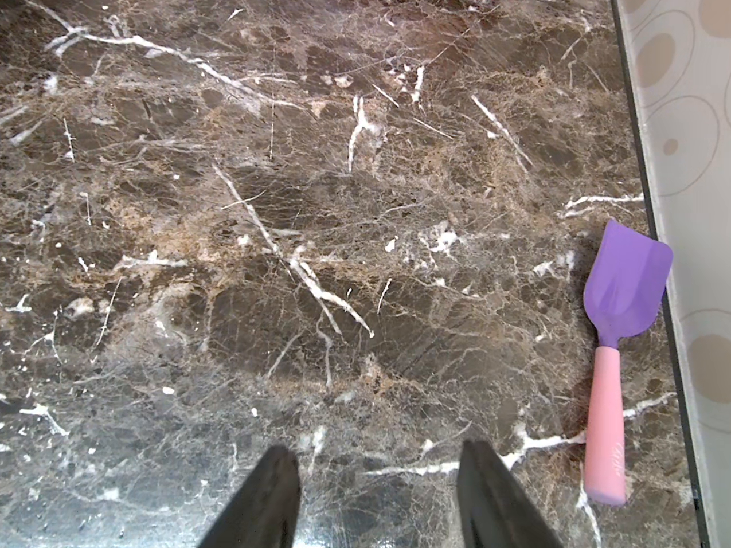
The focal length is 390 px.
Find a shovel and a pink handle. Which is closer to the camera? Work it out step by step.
Shovel: pixel (627, 280), depth ≈ 31.9 cm
Pink handle: pixel (604, 470), depth ≈ 26.5 cm
Depths: 26.5 < 31.9
Closer: pink handle
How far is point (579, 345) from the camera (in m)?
0.319
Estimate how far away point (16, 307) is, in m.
0.247
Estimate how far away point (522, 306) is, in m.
0.318
